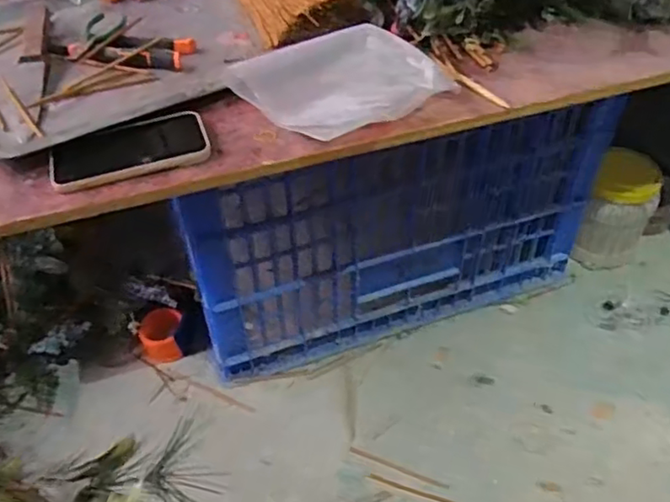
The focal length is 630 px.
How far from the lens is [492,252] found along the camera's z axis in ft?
3.19

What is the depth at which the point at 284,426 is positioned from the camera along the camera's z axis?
0.89 meters

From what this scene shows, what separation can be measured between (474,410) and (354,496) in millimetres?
209

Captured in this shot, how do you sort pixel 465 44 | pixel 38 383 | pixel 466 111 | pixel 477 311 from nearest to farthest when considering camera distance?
pixel 466 111 < pixel 465 44 < pixel 38 383 < pixel 477 311

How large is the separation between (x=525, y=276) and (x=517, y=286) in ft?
0.07

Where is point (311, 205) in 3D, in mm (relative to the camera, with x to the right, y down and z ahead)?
(-29, -56, 766)

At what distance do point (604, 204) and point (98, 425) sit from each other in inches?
33.25

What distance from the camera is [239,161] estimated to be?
607mm

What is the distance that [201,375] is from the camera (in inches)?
36.47

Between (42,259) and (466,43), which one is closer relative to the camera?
(466,43)

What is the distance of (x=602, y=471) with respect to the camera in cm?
83.2

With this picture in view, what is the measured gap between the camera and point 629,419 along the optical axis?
0.87m

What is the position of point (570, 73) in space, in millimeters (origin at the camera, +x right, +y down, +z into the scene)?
(271, -205, 725)

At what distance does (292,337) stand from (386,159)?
0.31 m

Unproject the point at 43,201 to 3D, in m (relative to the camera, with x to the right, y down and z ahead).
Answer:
(-0.260, -0.044, 0.553)

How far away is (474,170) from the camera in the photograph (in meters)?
0.82

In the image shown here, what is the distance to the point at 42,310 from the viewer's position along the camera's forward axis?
2.925 feet

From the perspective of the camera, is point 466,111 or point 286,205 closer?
point 466,111

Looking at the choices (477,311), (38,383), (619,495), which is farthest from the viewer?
(477,311)

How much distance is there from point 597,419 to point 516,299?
0.24 metres

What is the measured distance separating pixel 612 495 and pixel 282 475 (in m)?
0.43

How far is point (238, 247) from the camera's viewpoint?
76.1 centimetres

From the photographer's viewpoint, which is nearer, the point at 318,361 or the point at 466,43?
the point at 466,43
